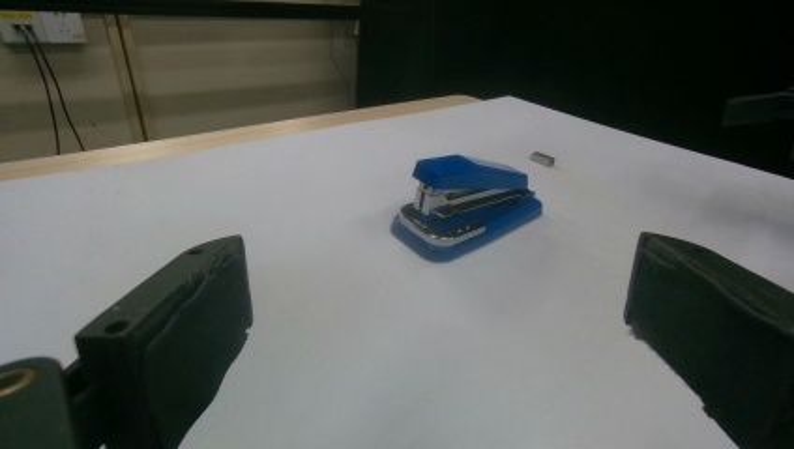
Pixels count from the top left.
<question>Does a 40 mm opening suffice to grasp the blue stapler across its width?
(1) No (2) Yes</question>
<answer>1</answer>
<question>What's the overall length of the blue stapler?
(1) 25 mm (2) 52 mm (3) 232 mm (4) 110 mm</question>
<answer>4</answer>
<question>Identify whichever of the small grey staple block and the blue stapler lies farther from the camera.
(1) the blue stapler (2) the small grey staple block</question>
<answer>2</answer>
